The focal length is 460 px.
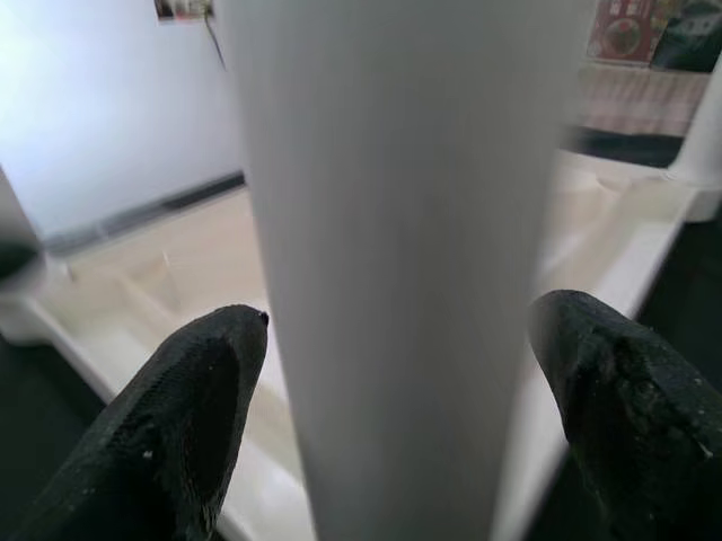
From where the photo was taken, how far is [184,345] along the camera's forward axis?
7.7cm

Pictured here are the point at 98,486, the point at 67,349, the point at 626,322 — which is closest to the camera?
the point at 98,486

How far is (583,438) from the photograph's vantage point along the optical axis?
78 mm

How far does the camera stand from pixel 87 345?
27.8 centimetres

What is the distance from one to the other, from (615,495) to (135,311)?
30.6cm

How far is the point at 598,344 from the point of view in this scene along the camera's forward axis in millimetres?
76

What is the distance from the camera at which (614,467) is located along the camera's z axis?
70 mm

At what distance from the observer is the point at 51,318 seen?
0.291m

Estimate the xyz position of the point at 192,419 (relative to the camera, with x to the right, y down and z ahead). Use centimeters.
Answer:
(-2.4, 2.2, 6.6)

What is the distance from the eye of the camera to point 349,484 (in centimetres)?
8.6

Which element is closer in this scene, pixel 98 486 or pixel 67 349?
pixel 98 486

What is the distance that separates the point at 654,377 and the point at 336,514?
6.4 centimetres

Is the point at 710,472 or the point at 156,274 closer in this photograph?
the point at 710,472

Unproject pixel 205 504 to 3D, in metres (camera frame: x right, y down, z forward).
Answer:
(-0.023, 0.036, 0.070)

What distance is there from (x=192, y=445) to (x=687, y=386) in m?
0.071

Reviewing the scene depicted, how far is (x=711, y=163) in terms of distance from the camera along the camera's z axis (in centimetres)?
37.7

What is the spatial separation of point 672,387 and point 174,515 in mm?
72

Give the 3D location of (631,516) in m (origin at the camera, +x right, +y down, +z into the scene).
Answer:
(0.040, 0.037, 0.067)

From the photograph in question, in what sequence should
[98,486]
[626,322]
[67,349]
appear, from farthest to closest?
[67,349]
[626,322]
[98,486]

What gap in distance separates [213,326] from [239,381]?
0.011 m

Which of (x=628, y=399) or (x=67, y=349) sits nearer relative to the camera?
(x=628, y=399)

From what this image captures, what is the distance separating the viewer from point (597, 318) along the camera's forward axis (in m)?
0.081
